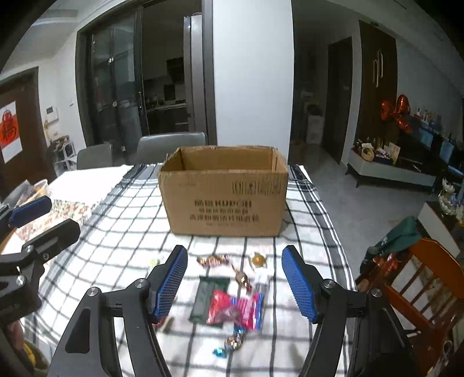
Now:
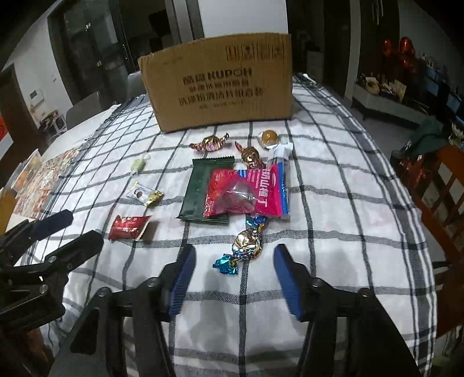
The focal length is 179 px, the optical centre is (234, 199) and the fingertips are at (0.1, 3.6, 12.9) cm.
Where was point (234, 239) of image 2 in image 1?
[226, 338]
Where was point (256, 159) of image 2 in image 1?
[245, 282]
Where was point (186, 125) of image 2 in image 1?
[193, 232]
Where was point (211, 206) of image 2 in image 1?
[212, 317]
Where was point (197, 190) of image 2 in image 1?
[203, 302]
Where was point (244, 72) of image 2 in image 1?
[245, 203]
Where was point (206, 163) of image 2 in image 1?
[209, 281]
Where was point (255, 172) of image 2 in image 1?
[243, 301]
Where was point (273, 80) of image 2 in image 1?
[268, 210]
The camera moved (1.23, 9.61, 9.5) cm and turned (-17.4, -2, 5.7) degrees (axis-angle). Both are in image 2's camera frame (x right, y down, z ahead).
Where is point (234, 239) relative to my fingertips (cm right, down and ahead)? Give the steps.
Same point in image 1: (226, 338)
Lens distortion: too large to triangulate
Estimated depth ≈ 16.5 cm
Right of the camera = (x - centre x) * depth / focal length = (234 - 234) * 16.5 / 179 = 0.0 cm
Down from the camera = (y - centre y) * depth / focal length = (239 - 199) * 16.5 / 179 = 3.7 cm
Offset = (right, down, depth) - fingertips = (0.0, 3.7, 16.5) - (0.1, 3.6, 12.9) = (-0.1, 0.1, 3.6) cm
Between the fingers? no
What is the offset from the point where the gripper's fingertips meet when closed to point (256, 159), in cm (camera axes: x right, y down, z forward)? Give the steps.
Same point in image 1: (245, 282)
Lens distortion: too large to triangulate
Estimated depth ≈ 21.1 cm
Right of the camera ≈ 2.7 cm
Down from the camera ≈ -4.9 cm
Offset = (right, down, depth) - fingertips = (2.7, -4.9, 21.1) - (0.1, 3.6, 12.9) = (2.6, -8.5, 8.2) cm
Between the fingers? no
